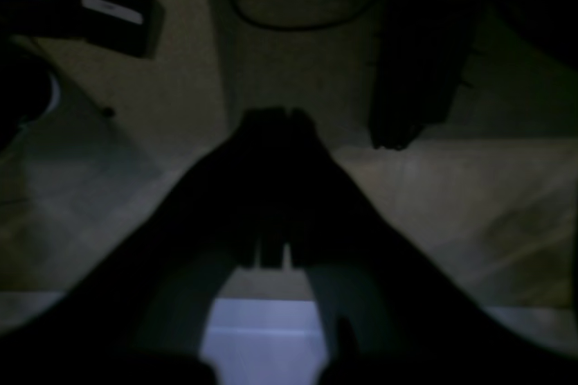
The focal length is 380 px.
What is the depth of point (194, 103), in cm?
73.0
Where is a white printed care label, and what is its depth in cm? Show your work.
Pixel: (91, 3)
Edge pixels: (82, 0), (143, 19)
Size in the image = sqrt((143 - 82)^2 + (19 - 0)^2) = 64 px
Actual size: about 9.5 cm
Depth = focal length * actual size / size in the image = 380 * 9.5 / 64 = 56.4 cm
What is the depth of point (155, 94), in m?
0.72
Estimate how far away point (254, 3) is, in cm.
59.7
